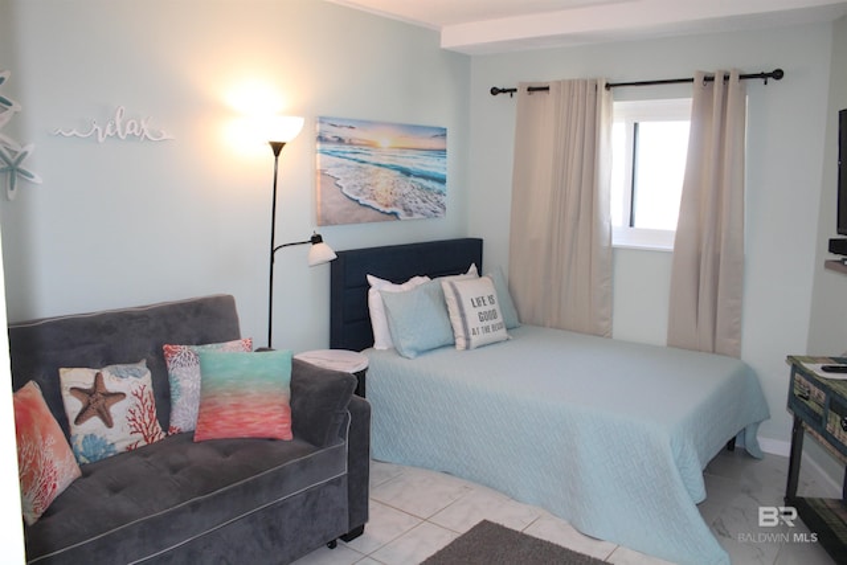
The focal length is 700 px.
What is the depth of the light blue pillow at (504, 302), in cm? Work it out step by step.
Endpoints: (493, 268), (517, 328)
True size: about 40.8 cm
Size in the image = sqrt((517 - 493)^2 + (328 - 268)^2) = 65 px
Distance from the camera = focal length * true size / size in the image = 700 * 40.8 / 65 = 439.4 cm
